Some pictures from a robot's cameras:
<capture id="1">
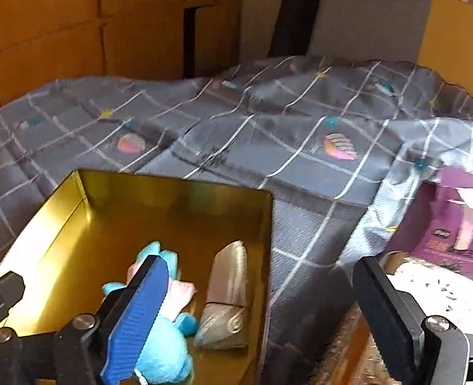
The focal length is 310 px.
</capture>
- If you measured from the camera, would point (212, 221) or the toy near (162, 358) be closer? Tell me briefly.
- The toy near (162, 358) is closer to the camera.
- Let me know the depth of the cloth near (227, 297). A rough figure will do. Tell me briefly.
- The camera is 0.27 m from the cloth near (227, 297).
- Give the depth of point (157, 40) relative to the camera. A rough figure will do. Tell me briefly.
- It's 1.04 m away.
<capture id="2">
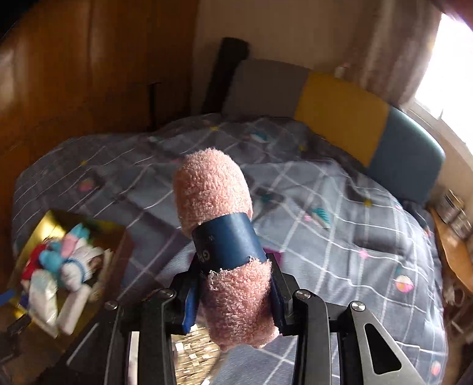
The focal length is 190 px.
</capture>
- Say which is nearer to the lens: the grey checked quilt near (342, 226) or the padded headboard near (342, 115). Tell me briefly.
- the grey checked quilt
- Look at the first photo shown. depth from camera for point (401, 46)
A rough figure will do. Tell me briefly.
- Point (401, 46) sits about 0.78 m away.
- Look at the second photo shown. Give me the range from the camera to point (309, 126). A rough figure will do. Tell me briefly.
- It's 0.74 m away.
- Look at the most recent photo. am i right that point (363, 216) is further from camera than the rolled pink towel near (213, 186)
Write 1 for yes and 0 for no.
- 1
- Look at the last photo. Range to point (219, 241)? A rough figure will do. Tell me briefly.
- Depth: 0.09 m.
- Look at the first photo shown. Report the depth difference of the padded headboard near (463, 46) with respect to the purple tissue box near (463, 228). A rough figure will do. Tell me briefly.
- It's 0.45 m deeper.
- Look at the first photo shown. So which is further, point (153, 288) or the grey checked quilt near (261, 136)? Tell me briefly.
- The grey checked quilt near (261, 136) sits farther back.
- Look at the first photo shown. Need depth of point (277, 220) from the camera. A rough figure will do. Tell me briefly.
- About 0.39 m.
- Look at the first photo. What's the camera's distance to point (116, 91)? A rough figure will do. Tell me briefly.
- About 0.72 m.
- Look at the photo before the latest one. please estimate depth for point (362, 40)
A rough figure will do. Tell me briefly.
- It's about 0.85 m away.
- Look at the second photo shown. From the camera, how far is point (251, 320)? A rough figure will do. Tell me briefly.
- Close to 0.07 m.
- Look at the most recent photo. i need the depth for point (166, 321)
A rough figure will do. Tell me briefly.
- Approximately 0.06 m.
